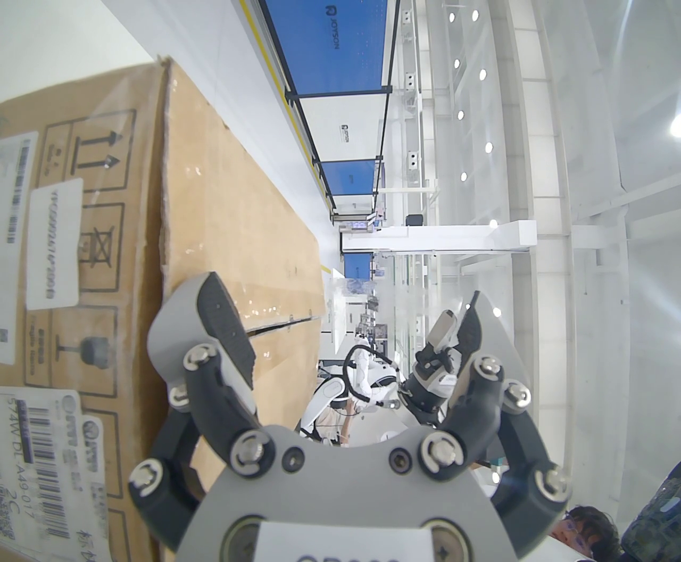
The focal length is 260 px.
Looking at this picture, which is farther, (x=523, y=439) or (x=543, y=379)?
(x=543, y=379)

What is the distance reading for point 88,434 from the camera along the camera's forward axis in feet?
0.284

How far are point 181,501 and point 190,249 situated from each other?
3.42 inches

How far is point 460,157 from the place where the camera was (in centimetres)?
569.9

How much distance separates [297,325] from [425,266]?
638.9 centimetres

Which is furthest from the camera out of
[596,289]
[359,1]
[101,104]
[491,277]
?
[491,277]

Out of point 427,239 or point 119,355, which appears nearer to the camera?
point 119,355

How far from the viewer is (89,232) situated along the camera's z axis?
89mm

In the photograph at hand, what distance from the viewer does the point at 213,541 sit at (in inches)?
1.86

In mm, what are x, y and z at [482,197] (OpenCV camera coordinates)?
(2695, -1662, 5024)

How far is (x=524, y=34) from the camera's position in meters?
3.880

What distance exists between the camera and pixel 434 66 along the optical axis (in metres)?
5.603

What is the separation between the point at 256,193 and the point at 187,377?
0.441ft

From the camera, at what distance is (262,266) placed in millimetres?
180

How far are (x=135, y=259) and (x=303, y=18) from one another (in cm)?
273.4

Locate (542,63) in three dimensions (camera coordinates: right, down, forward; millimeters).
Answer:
(3263, -3655, 3861)

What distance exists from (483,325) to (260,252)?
143 millimetres

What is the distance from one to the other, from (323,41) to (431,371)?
2806 millimetres

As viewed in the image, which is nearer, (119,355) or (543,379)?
(119,355)

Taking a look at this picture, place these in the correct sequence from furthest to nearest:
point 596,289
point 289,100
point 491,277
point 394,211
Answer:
point 394,211 → point 491,277 → point 596,289 → point 289,100

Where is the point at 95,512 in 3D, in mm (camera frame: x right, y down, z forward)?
(-97, 89, 86)

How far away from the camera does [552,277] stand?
3.971 metres

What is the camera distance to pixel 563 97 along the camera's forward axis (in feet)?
12.114
